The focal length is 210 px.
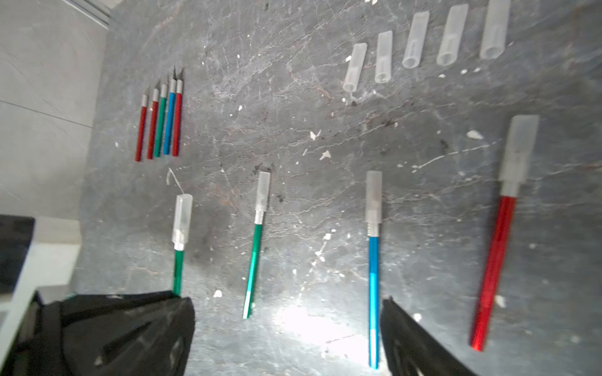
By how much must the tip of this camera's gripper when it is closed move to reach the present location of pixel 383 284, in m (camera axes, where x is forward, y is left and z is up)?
(0.075, -0.075, -0.022)

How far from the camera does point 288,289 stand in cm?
21.0

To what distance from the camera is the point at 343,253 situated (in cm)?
18.8

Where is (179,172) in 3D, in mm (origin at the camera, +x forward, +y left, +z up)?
(316, 164, 22)

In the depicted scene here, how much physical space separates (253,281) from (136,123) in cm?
36.5

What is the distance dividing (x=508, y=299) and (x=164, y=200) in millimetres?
390

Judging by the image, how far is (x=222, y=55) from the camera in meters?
0.296

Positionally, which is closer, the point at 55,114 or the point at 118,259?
the point at 118,259

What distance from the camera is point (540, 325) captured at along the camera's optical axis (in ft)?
0.418

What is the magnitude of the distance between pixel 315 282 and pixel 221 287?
4.86 inches

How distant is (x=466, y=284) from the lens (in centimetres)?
14.6

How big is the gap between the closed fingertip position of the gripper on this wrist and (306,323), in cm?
12.3

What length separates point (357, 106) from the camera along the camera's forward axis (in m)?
0.195

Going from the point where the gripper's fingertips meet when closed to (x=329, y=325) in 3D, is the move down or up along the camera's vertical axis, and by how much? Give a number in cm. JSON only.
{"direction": "down", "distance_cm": 6.3}

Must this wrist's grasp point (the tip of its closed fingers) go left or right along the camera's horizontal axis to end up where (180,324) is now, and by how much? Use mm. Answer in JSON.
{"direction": "left", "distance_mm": 43}

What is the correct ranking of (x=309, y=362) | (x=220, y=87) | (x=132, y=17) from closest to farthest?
1. (x=309, y=362)
2. (x=220, y=87)
3. (x=132, y=17)

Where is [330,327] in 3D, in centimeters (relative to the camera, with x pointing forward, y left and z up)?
(18.7, -3.6, -11.5)

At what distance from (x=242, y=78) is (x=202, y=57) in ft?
0.324

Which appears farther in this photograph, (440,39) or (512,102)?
(440,39)

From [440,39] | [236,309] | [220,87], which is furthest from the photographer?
[220,87]

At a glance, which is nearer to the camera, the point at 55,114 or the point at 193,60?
the point at 193,60

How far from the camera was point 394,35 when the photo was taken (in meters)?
0.185

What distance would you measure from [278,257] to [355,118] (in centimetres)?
14.8

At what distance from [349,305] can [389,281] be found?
4.0 centimetres

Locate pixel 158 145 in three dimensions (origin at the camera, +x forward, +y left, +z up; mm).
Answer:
(347, 215, 65)

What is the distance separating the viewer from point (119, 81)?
456 millimetres

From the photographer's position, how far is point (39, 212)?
498mm
